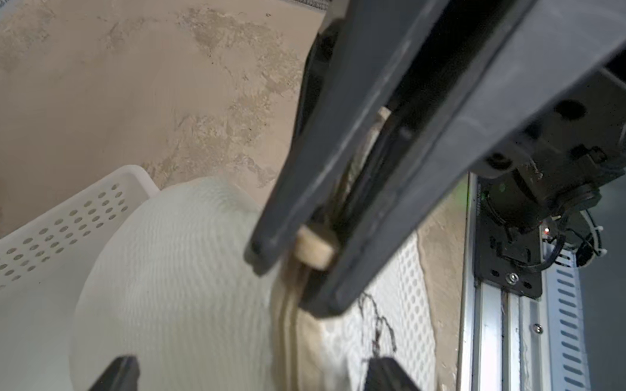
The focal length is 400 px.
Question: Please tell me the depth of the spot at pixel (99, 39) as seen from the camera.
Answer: Maybe 53.6cm.

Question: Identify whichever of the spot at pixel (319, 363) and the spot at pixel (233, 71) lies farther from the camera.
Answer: The more distant is the spot at pixel (233, 71).

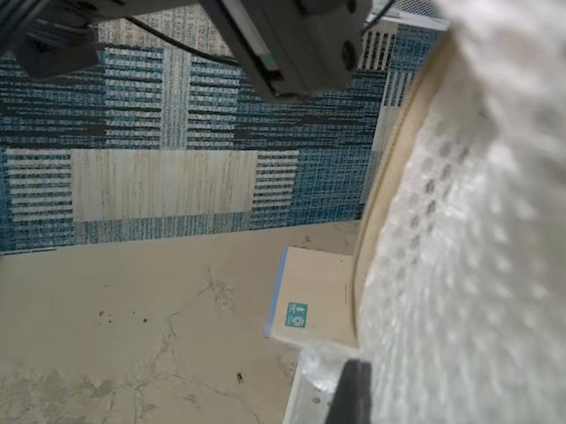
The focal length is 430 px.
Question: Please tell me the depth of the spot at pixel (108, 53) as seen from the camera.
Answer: Maybe 60.6cm.

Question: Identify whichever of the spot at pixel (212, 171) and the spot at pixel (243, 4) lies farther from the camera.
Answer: The more distant is the spot at pixel (212, 171).

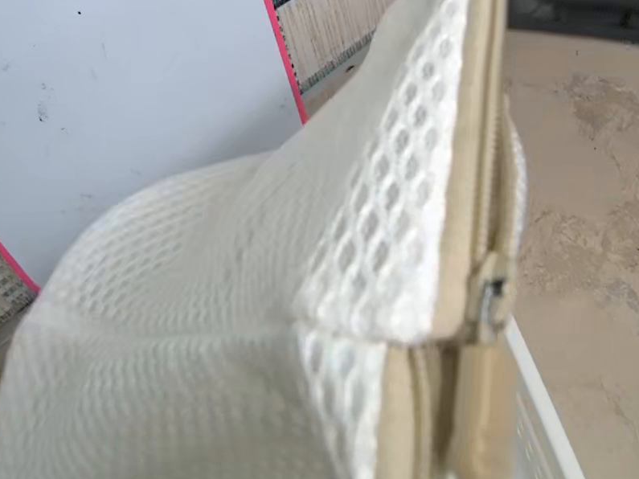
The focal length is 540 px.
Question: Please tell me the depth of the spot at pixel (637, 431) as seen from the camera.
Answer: Maybe 40.4cm.

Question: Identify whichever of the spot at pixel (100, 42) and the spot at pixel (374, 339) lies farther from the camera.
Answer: The more distant is the spot at pixel (100, 42).

